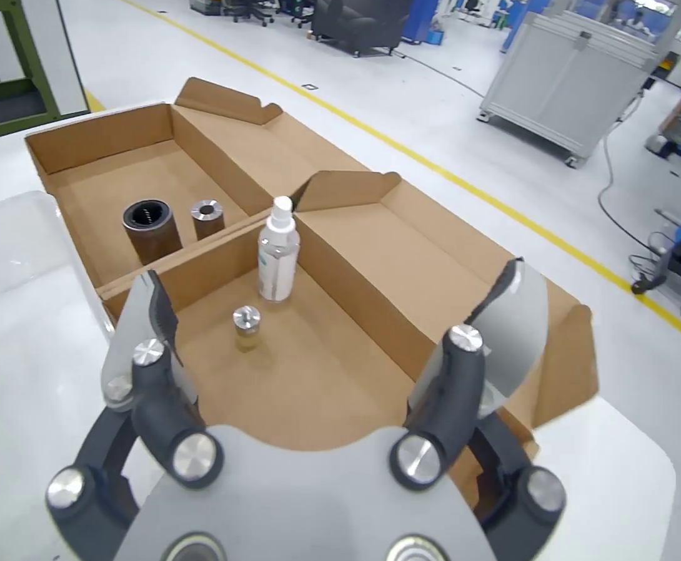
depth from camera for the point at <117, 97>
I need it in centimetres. It's 168.2 centimetres away.
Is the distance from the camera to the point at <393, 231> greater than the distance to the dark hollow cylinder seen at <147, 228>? Yes
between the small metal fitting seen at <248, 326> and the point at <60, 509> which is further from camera The small metal fitting seen at <248, 326> sits farther back.
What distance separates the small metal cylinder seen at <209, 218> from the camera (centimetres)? Maybe 34.6 centimetres.
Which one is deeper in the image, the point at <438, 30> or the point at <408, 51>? The farther one is the point at <438, 30>.
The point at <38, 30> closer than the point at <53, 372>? No
